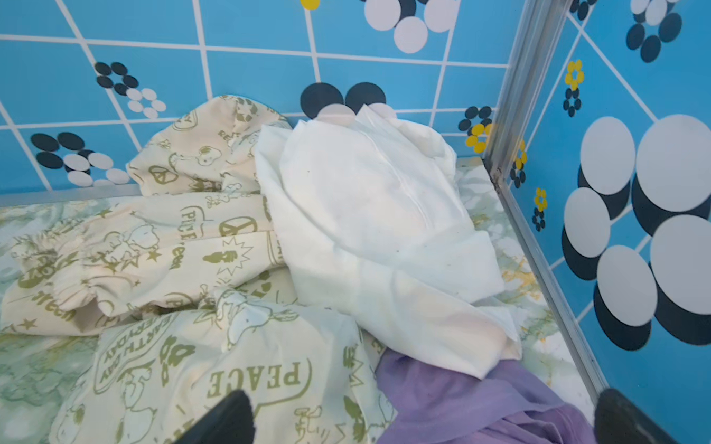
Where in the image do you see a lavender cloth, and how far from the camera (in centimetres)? 480,441, 27.5 cm
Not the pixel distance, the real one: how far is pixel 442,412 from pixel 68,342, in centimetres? Roughly 34.6 cm.
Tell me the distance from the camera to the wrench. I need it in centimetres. Not found.
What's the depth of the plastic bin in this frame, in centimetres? Plastic bin not found.
